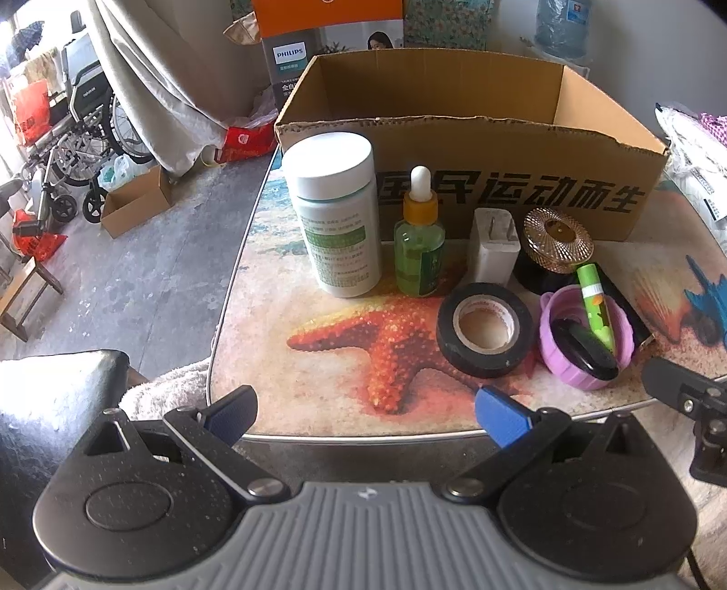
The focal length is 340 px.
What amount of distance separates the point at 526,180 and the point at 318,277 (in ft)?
0.566

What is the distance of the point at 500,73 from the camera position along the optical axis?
31.3 cm

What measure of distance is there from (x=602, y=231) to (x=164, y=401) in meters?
0.438

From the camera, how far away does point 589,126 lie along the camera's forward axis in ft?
0.914

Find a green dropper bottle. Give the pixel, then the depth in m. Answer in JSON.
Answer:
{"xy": [419, 236], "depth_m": 0.201}

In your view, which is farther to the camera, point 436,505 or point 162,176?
point 162,176

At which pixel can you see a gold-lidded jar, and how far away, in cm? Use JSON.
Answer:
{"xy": [557, 241], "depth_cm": 20.9}

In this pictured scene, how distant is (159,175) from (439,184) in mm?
1321

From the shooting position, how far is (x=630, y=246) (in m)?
0.260

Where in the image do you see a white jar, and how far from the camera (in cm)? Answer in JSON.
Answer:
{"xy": [336, 213], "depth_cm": 18.5}

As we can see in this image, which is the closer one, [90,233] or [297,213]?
[297,213]

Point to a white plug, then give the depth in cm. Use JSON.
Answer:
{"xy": [493, 248], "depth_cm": 20.5}

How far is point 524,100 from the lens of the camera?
33.7 centimetres

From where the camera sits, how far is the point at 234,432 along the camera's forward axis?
0.107 metres

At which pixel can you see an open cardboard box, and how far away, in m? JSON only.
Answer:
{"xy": [509, 150], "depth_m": 0.196}

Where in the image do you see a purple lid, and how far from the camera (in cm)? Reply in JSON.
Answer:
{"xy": [586, 336], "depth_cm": 18.6}

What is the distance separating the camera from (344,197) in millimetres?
178

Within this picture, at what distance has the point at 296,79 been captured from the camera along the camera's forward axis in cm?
89.9

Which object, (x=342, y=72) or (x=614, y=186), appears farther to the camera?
(x=342, y=72)

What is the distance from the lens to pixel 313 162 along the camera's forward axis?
0.172 metres

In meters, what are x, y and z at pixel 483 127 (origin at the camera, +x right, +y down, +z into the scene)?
(0.074, -0.116, 0.183)

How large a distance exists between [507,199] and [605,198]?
93 mm

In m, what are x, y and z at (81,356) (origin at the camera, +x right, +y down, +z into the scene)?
(-0.351, 0.058, 0.304)
